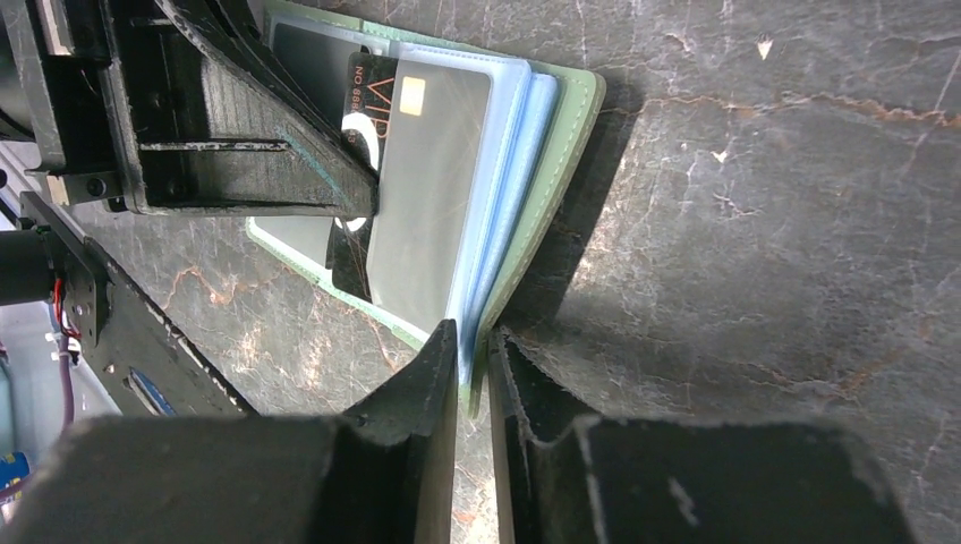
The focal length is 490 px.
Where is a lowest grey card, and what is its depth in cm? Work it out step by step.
Pixel: (439, 102)
Endpoints: (401, 318), (445, 68)
Size in pixels = √((445 − 401)² + (318 − 68)²) = 254 px
Actual size ≈ 8.4 cm
Depth = focal length × actual size / size in pixels = 490 × 8.4 / 254 = 16.2 cm
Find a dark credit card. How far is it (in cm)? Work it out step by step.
Pixel: (365, 124)
Endpoints: (359, 156), (374, 55)
Size in pixels = √((374 − 359)² + (156 − 55)²) = 102 px
Actual size ≈ 3.4 cm
Depth = focal length × actual size / size in pixels = 490 × 3.4 / 102 = 16.3 cm
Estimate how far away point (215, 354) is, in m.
0.29
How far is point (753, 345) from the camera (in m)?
0.12
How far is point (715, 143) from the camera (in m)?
0.12
